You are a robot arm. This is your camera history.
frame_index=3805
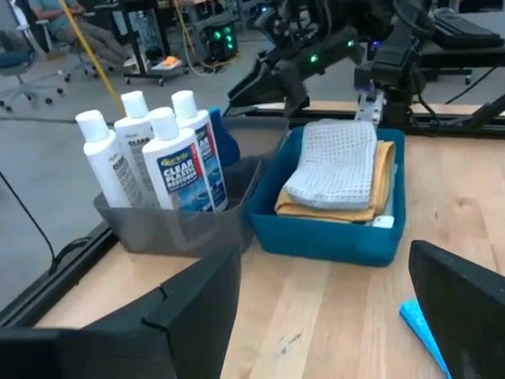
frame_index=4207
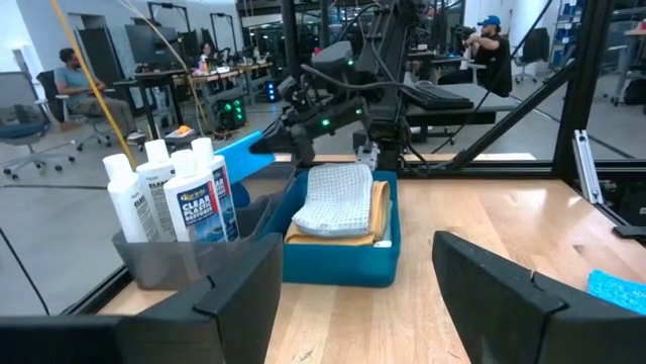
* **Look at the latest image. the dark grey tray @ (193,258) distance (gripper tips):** 36.3 centimetres
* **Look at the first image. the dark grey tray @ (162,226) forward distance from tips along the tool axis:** 27.7 centimetres
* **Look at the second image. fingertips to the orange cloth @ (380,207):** 41.4 centimetres
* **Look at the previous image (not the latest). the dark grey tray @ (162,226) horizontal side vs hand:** left
